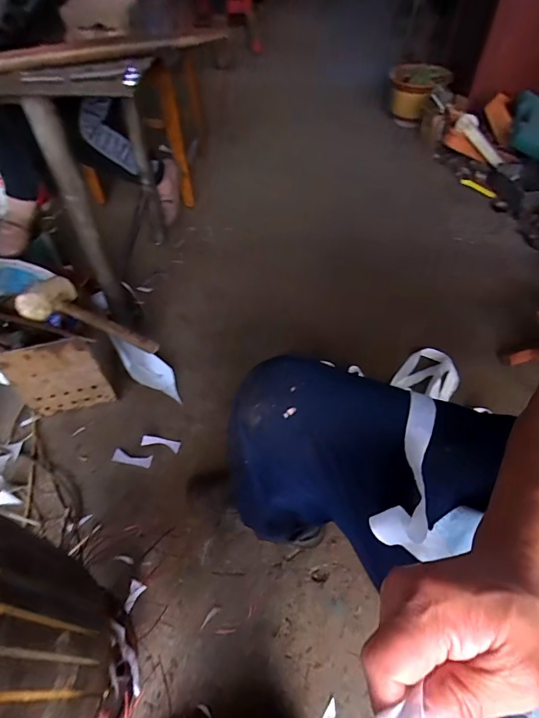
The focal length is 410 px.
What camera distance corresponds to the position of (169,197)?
4.580 ft

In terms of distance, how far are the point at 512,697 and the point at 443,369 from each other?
2.977 ft

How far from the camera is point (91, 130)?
110.6 centimetres

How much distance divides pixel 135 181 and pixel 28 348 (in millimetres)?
704

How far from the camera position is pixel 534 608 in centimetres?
19.8

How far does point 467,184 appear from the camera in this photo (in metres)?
1.510

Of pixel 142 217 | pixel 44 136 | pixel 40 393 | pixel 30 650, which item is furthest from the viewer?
pixel 142 217

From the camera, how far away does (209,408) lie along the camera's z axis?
1.007 meters

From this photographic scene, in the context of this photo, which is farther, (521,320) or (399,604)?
(521,320)

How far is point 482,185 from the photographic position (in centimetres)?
145.6

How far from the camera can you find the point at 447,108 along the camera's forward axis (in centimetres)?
147.5

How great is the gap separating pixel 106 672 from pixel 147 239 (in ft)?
4.105

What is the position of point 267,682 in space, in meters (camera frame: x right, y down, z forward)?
(-0.003, 0.530, 0.666)

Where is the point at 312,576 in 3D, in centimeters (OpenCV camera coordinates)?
(8.0, 40.5, 75.9)

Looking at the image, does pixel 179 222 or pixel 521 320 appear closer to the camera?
pixel 521 320

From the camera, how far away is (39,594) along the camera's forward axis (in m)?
0.293

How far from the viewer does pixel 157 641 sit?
2.296 feet

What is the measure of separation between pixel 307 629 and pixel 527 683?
0.626 metres

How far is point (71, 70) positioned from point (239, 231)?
82.5 cm

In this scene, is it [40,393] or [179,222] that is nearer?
[40,393]

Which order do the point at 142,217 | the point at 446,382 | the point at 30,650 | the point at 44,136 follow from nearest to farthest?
the point at 30,650, the point at 44,136, the point at 446,382, the point at 142,217

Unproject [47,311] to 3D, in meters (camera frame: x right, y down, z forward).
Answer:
(-0.449, -0.096, 0.824)

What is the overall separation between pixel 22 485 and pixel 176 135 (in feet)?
3.949
